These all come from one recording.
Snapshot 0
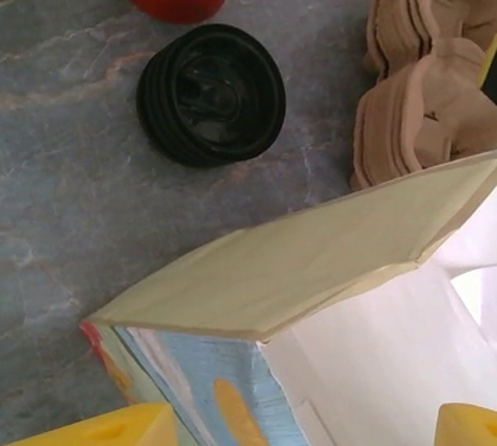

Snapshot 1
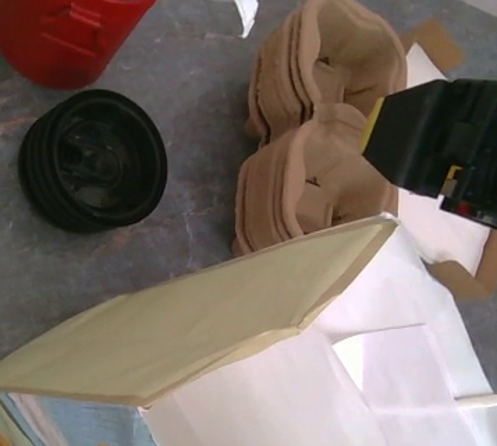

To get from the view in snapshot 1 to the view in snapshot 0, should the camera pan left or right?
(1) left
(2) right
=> 1
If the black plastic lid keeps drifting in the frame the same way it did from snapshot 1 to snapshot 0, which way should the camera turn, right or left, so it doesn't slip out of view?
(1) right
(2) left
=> 1
